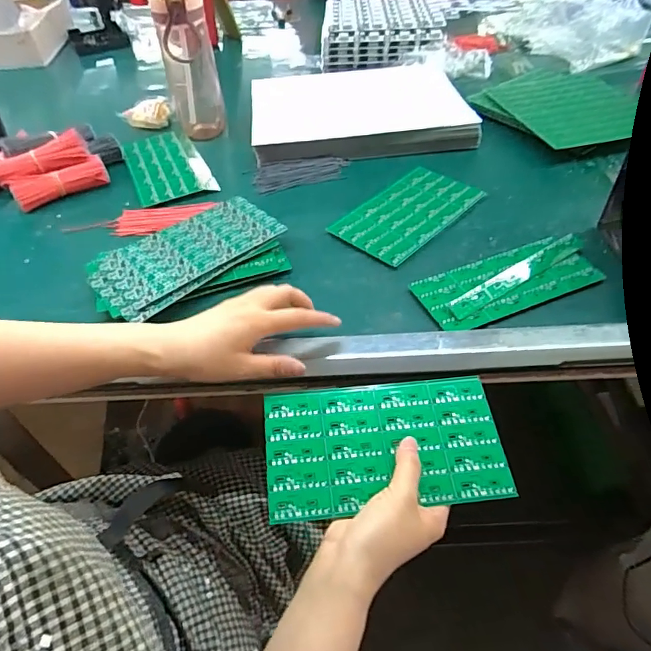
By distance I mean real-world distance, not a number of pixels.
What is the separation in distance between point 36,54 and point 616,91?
42.99 inches

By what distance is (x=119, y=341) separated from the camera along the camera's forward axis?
0.37 metres

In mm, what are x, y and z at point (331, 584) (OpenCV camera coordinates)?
(4, 169, 312)

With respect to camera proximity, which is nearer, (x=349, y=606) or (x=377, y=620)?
(x=349, y=606)

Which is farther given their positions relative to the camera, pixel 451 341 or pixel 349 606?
pixel 451 341

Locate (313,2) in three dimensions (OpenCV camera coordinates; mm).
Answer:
(-28, -781, 1155)

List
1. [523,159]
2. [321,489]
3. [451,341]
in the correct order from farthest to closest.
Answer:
[523,159]
[451,341]
[321,489]

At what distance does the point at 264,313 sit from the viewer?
0.40 m

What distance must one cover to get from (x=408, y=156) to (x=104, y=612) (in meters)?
0.64

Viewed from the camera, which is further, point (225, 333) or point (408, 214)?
point (408, 214)

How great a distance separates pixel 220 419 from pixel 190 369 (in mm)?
640

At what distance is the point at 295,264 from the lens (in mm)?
548

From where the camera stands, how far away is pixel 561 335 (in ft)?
1.44

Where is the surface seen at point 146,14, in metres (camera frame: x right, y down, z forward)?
(-0.430, -0.748, 1.149)

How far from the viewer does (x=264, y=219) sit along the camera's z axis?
56.2cm

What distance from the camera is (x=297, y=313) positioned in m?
0.41

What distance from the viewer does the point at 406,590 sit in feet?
3.17

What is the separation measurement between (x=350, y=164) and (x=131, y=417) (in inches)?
32.65

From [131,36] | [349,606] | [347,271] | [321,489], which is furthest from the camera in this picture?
[131,36]

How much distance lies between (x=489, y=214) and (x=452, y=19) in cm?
73.1

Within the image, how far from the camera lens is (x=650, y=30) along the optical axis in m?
0.88

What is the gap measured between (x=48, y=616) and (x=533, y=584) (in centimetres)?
96.6

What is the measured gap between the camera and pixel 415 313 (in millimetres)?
482
